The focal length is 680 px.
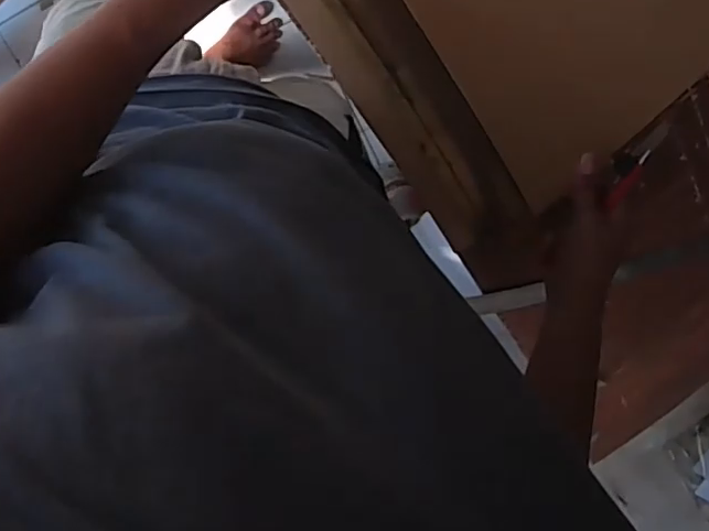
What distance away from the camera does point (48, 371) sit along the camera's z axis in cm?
21.0

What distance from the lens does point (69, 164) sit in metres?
0.367

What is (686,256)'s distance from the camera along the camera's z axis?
29.13 inches

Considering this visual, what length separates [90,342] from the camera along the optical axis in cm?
22.7

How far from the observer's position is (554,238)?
638 millimetres

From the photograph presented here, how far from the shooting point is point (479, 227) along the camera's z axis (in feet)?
2.151
